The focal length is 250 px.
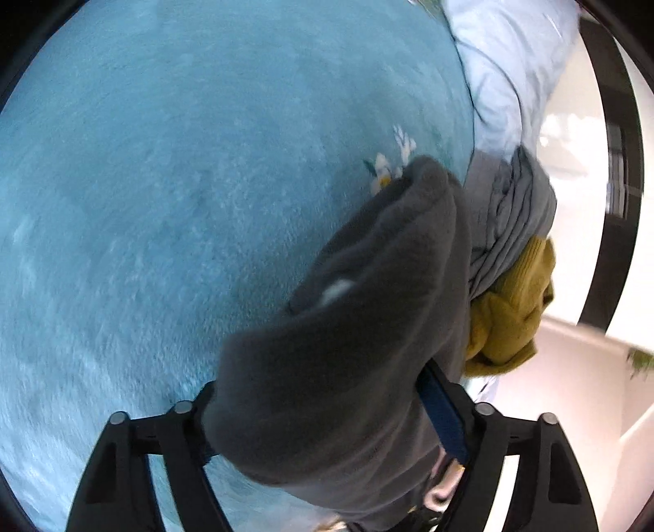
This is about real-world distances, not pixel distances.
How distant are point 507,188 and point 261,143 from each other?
28.0cm

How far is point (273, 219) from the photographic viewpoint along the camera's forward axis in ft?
0.345

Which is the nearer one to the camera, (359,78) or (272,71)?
(272,71)

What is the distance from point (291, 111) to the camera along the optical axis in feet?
0.315

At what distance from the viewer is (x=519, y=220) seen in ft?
0.707

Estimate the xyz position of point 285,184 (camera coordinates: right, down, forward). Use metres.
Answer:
(-0.019, -0.044, 0.104)

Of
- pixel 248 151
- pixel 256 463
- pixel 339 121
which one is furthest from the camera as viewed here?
pixel 339 121

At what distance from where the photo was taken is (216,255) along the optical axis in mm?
91

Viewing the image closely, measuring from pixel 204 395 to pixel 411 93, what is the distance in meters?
0.237

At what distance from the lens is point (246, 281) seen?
0.338 ft

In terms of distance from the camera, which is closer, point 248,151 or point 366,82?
point 248,151

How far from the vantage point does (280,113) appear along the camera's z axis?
93 millimetres

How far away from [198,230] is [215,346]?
0.049 m

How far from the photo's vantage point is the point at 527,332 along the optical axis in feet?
0.800

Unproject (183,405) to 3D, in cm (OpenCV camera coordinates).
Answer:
(-5.5, 4.6, 7.5)

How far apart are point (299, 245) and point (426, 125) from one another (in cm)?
16.3

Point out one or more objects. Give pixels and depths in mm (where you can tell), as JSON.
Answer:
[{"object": "blue-green blanket", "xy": [163, 204], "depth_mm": 74}, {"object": "yellow knit", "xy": [510, 319], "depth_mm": 248}, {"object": "dark grey fleece", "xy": [360, 310]}, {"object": "grey cloth", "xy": [519, 213], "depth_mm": 218}]

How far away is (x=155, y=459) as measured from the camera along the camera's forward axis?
76 mm
